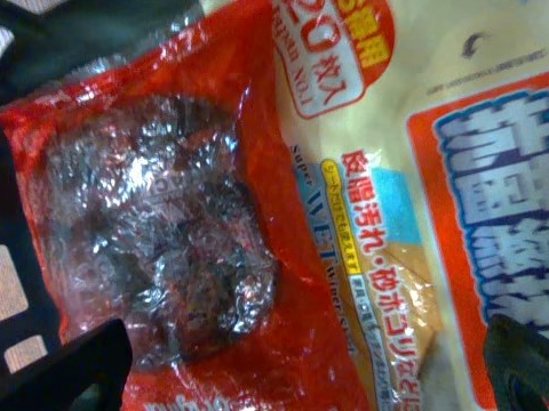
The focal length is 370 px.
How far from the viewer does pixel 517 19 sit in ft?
0.257

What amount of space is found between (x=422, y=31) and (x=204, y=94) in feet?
0.191

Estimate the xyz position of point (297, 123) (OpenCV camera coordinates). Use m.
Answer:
(0.007, -0.023, 0.105)

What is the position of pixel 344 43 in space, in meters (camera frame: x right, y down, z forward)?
(0.018, -0.042, 0.095)

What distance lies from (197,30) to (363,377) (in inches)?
4.26

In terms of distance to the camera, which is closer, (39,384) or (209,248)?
(39,384)

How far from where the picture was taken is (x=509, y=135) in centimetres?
8.4

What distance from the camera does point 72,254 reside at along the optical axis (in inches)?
4.79

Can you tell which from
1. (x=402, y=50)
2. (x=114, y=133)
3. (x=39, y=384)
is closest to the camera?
(x=39, y=384)

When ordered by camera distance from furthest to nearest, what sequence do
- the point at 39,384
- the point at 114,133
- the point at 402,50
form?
1. the point at 114,133
2. the point at 402,50
3. the point at 39,384

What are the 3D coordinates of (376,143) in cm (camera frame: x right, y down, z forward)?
(2.7, -1.6, 9.6)

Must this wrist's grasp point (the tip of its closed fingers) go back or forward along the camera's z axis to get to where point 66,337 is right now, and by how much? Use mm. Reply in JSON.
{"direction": "forward", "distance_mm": 34}

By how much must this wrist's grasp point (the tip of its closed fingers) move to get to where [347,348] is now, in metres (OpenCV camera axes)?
(0.012, 0.006, 0.007)

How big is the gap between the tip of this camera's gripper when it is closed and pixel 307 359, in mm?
9

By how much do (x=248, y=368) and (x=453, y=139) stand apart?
0.082 metres

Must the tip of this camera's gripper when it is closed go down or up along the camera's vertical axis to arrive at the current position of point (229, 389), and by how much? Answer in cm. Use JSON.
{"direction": "down", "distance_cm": 1.8}

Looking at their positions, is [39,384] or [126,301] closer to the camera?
[39,384]

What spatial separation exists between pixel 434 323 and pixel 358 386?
0.027 meters

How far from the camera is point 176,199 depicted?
106 millimetres

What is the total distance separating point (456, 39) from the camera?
0.274 ft

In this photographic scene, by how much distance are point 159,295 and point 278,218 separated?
0.042 metres

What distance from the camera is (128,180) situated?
0.363ft

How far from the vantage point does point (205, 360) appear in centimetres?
10.7

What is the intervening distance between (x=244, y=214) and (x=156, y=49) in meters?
0.056

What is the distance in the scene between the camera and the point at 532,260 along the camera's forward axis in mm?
86

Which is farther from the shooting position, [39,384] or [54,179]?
[54,179]

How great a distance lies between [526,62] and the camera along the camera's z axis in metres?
0.080
